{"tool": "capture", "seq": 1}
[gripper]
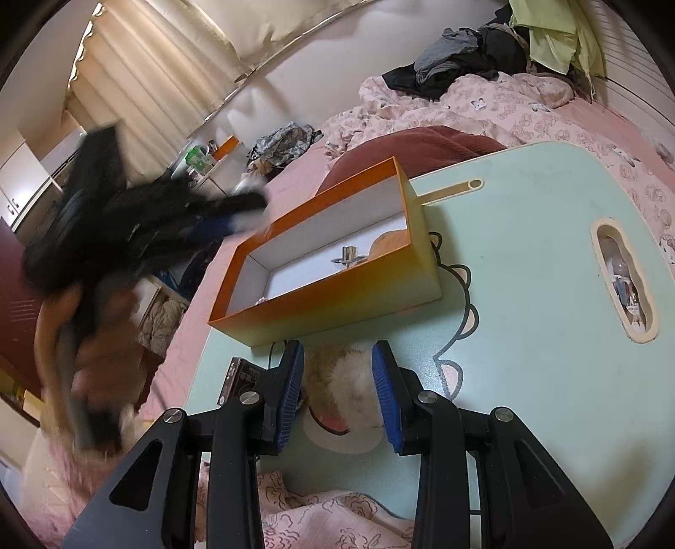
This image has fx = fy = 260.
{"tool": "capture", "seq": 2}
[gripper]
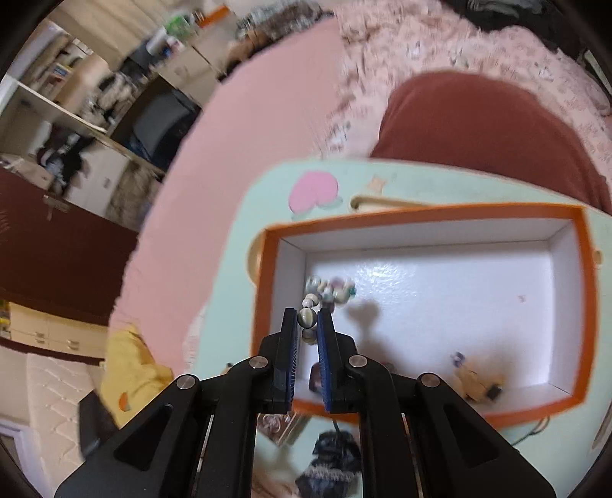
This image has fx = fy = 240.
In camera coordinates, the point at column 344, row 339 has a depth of 97 mm.
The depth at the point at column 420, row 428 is 52 mm.
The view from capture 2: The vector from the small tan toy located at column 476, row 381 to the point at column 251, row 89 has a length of 1003 mm.
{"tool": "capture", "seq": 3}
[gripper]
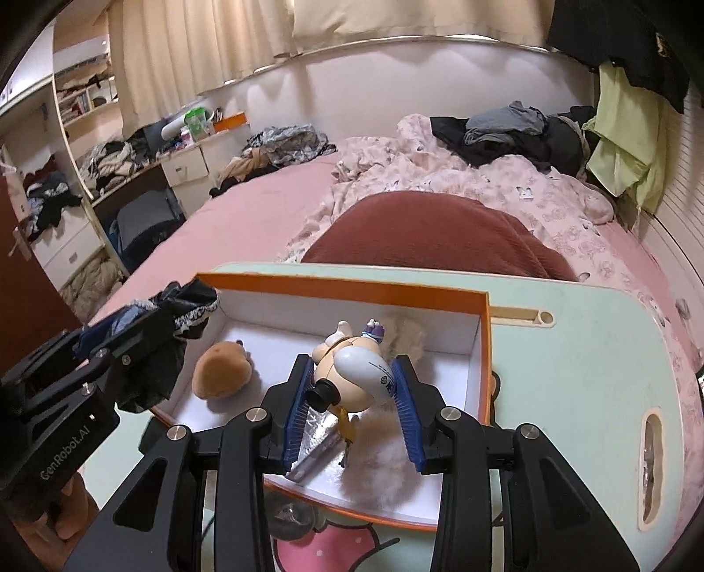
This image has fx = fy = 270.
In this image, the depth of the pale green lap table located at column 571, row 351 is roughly 162 mm.
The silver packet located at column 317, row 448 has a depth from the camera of 150 mm.
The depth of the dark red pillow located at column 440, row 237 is 268 mm.
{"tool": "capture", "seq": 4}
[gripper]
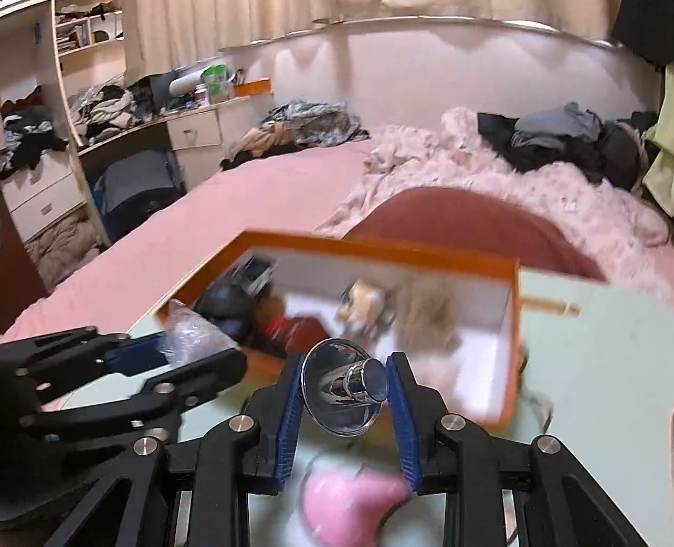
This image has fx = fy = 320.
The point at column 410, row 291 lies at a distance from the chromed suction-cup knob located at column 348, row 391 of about 140 mm.
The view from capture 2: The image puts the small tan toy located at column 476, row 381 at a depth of 121 mm.
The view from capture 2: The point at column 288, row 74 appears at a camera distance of 645 mm.
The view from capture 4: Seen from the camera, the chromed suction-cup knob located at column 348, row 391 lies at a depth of 107 mm.
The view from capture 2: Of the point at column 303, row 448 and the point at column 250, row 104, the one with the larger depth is the point at column 250, row 104.
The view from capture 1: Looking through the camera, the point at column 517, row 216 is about 183 mm away.
